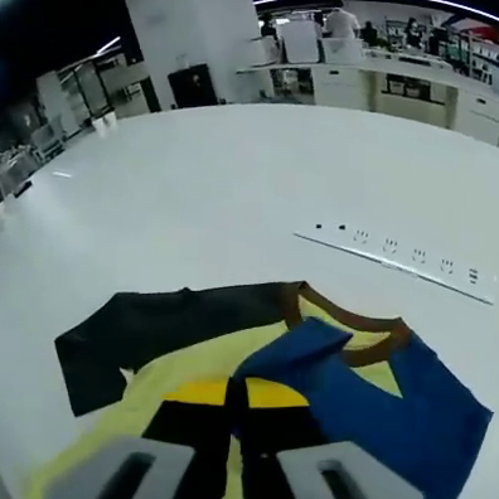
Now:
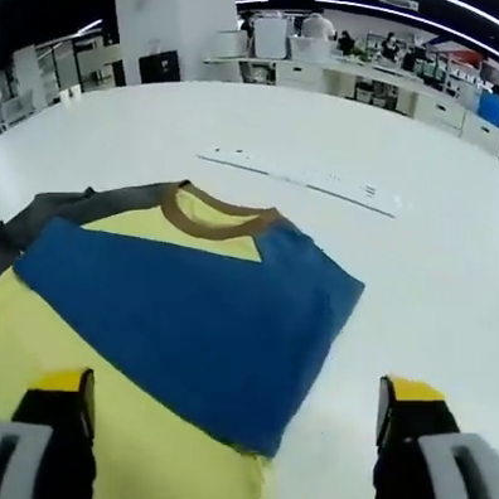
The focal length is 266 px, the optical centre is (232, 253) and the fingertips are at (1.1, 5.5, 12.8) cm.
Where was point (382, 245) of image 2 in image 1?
[487, 347]
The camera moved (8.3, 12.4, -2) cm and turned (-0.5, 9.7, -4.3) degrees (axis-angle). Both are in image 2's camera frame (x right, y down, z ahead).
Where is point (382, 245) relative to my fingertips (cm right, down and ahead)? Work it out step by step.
Same point in image 1: (487, 347)
Lens distortion: too large to triangulate
Depth by eye ≈ 23.9 cm
Right of the camera ≈ 15.2 cm
Down from the camera ≈ -0.8 cm
From the fingertips = (right, down, depth) - fingertips = (15.2, -0.8, 23.9) - (1.1, 5.5, 12.8) = (14.1, -6.3, 11.1) cm
Between the fingers? no
